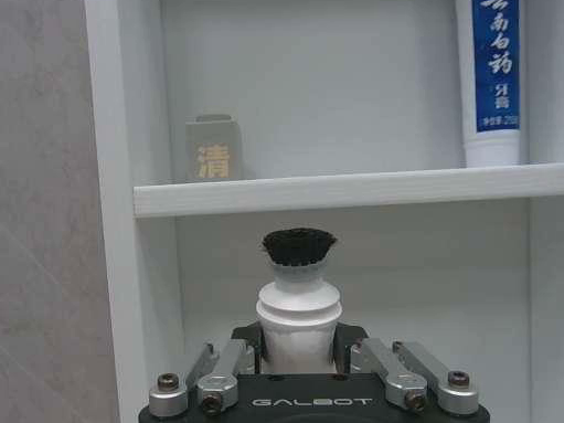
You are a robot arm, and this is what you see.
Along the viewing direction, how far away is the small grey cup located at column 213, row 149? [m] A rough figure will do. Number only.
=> 0.27
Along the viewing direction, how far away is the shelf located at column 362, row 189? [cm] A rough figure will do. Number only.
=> 23
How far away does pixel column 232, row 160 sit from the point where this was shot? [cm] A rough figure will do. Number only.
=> 27
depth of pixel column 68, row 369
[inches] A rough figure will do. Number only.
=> 12
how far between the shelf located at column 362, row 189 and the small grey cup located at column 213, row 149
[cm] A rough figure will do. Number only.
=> 10
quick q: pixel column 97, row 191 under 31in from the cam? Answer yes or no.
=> yes
